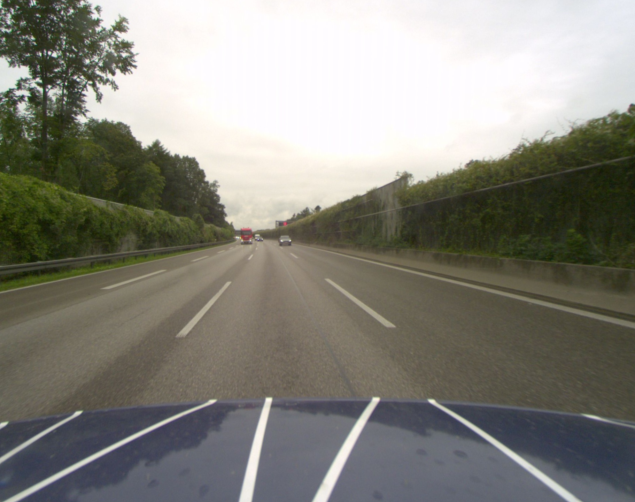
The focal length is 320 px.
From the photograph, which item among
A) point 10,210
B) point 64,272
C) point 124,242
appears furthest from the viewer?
point 124,242

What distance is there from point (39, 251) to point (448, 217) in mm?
18344

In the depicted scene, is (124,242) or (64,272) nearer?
(64,272)

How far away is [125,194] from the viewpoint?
47.9 meters

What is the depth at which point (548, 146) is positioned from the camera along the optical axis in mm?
9316

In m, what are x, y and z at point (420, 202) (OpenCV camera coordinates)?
(4.50, -2.21, 15.26)

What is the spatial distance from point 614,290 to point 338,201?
1066 inches

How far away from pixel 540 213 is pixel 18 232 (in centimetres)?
1913

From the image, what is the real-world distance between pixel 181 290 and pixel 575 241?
10332 mm

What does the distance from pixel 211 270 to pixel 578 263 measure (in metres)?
13.6

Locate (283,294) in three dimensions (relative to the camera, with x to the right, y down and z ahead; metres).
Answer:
(-1.04, 1.24, 9.01)

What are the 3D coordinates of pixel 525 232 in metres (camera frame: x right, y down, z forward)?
(5.79, -0.55, 10.11)

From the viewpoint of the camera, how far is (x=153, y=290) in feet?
32.3

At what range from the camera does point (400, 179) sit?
18.4 m

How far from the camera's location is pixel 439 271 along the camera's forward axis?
1242 cm

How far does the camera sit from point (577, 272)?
7.44m

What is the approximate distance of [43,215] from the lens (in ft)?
41.7

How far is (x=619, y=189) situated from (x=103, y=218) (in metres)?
22.4

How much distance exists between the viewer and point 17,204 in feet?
37.7

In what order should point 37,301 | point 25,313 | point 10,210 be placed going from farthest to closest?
point 10,210, point 37,301, point 25,313

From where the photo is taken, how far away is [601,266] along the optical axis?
313 inches

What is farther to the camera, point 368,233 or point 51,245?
point 368,233

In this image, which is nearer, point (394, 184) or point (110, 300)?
point (110, 300)
